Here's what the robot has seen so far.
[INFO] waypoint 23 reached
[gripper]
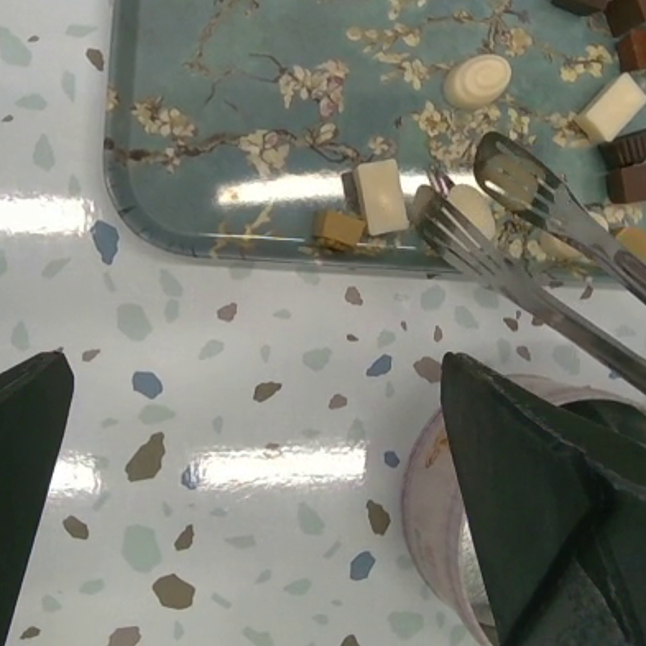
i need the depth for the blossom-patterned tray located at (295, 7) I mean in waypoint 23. About 0.334 metres
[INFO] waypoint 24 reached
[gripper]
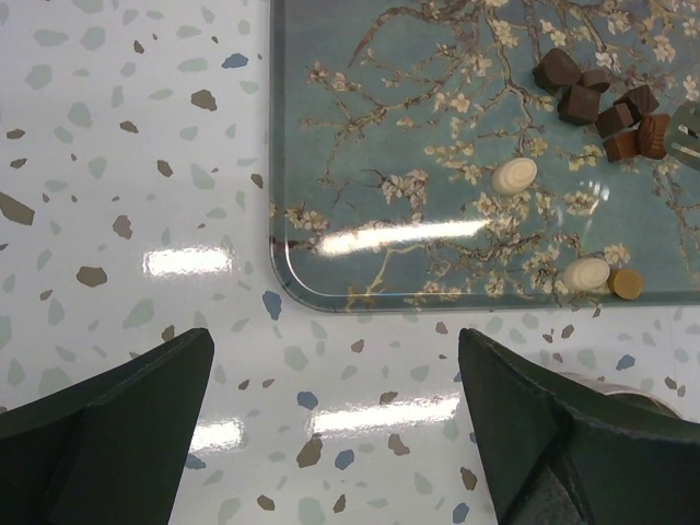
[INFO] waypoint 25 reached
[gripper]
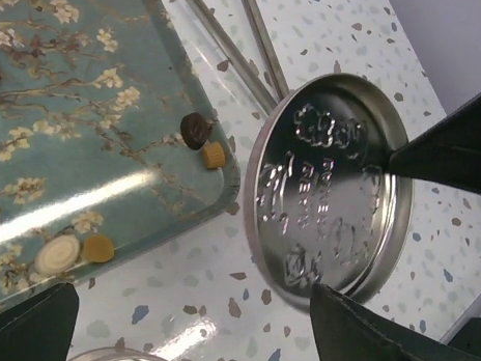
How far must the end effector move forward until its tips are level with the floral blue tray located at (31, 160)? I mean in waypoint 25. About 0.181 metres
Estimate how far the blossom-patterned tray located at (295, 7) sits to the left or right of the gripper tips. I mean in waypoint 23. Right by 0.013 metres
